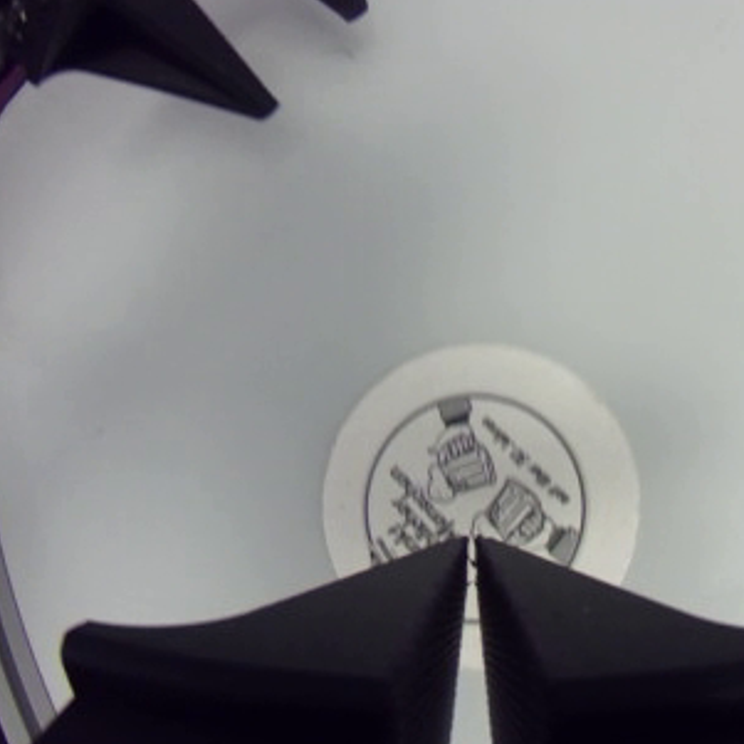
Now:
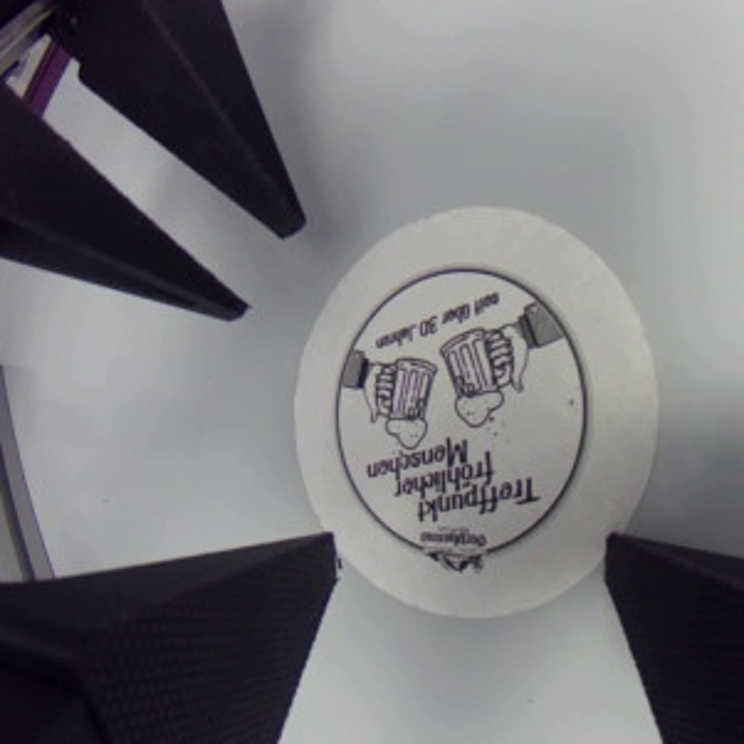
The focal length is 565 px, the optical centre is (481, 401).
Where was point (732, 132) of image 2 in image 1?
out of view
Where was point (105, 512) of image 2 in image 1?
[89, 443]
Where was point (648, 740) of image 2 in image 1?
hidden
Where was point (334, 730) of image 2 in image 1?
hidden
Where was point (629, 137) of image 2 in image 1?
[731, 271]
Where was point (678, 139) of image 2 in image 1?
out of view
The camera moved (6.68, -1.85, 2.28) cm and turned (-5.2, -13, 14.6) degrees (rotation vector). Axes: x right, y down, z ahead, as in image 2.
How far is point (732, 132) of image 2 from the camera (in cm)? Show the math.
In image 1: out of view, so can't triangulate
Depth ≈ 10.7 cm
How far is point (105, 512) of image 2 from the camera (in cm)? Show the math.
In image 1: (89, 443)
Lens distortion: too large to triangulate
Depth ≈ 23.4 cm
